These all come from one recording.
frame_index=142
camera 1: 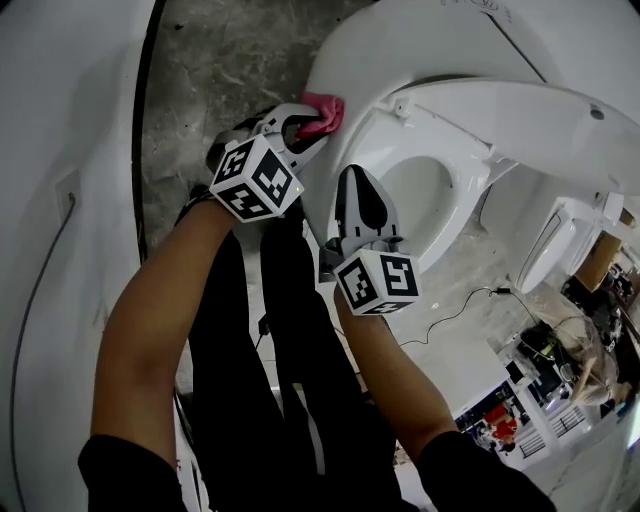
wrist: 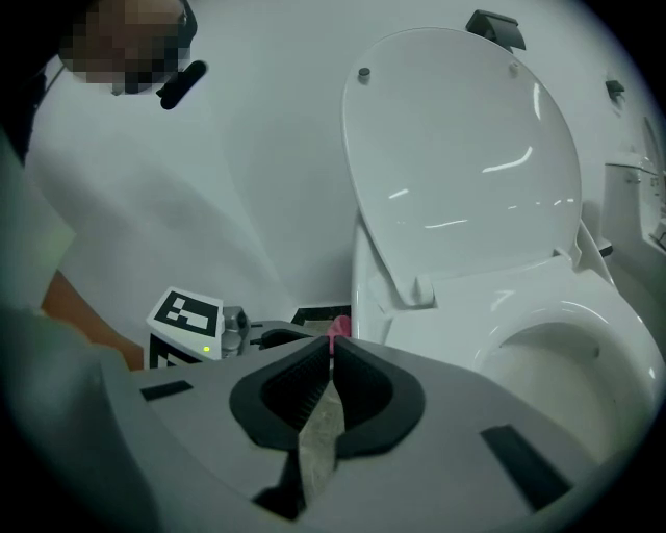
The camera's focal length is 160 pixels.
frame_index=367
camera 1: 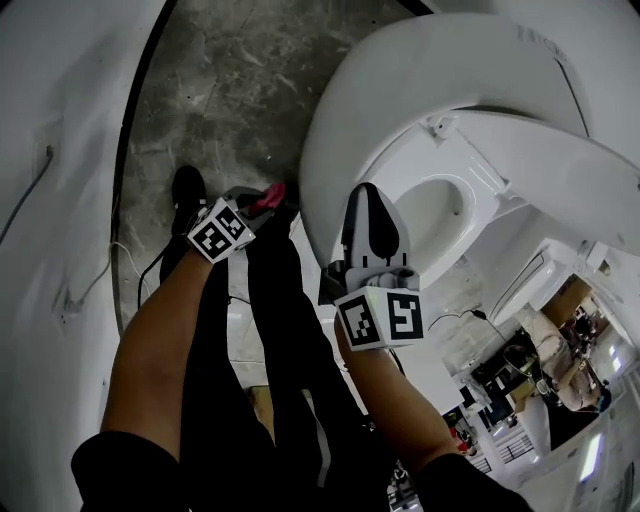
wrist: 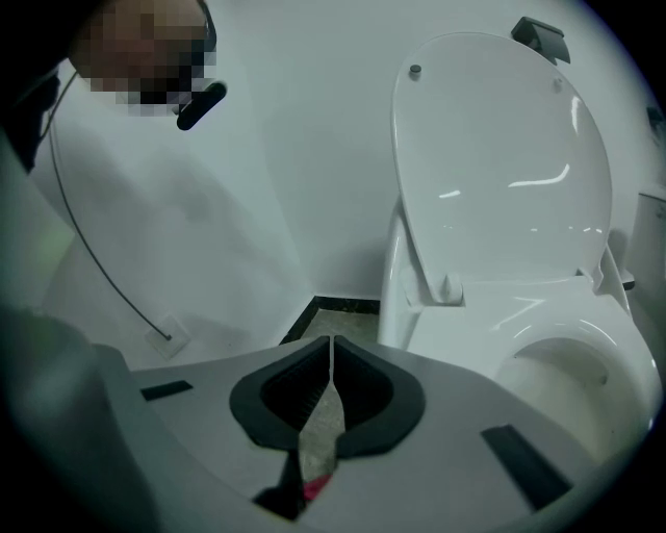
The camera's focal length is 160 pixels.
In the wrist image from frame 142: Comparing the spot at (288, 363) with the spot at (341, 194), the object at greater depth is the spot at (341, 194).
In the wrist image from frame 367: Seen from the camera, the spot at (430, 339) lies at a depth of 14 cm.
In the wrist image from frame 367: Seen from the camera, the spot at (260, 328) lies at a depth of 56 cm.
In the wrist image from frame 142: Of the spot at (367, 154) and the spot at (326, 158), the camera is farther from the spot at (326, 158).
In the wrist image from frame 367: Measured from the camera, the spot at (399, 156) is 16 cm away.
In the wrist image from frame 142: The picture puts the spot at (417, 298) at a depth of 19 cm.
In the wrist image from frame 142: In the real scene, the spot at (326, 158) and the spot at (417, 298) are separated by 49 cm, point to point.
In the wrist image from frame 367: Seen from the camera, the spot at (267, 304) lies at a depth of 60 cm.
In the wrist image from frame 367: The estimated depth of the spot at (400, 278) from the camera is 19 cm.
